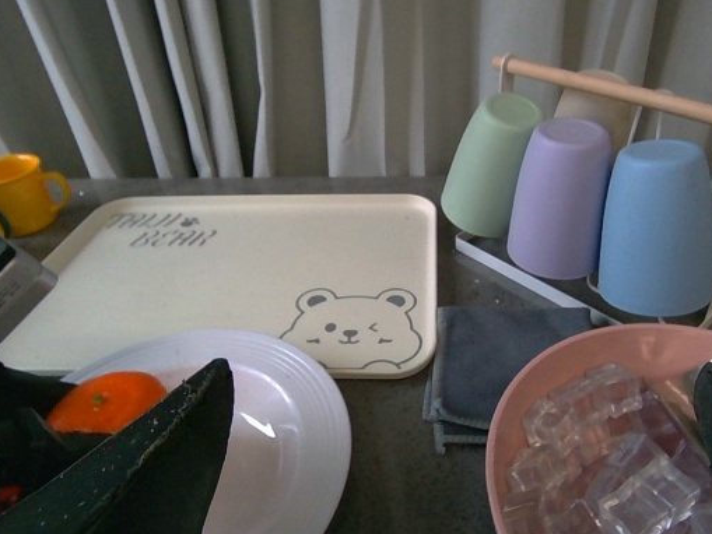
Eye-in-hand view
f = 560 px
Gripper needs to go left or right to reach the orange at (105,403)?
left
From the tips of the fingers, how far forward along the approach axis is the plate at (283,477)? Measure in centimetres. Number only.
14.1
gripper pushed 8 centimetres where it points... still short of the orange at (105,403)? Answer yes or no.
yes
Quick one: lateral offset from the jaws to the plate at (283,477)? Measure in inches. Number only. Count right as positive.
-3.5
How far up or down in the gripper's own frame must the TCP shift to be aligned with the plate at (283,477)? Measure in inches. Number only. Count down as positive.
8.3
